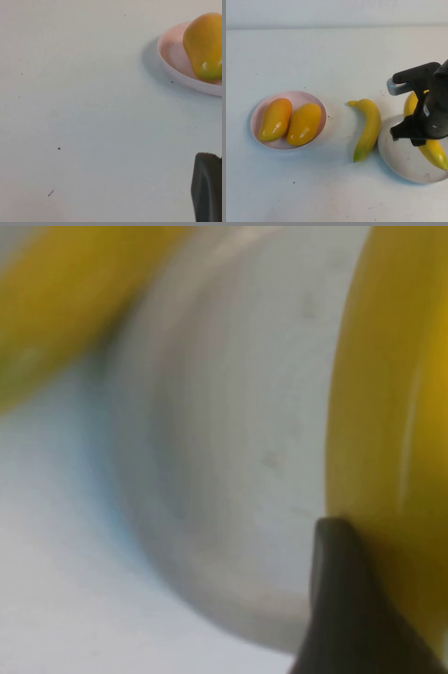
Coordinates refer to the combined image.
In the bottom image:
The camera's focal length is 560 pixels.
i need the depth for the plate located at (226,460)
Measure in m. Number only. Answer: 0.23
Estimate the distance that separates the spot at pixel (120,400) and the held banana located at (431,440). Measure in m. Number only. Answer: 0.15
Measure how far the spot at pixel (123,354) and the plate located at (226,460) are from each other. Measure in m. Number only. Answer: 0.06
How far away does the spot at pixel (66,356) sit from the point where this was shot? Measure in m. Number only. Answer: 0.21
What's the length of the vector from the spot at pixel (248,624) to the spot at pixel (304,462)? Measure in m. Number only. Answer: 0.07
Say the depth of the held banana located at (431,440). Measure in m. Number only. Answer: 0.09
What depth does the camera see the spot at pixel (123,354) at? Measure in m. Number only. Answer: 0.22
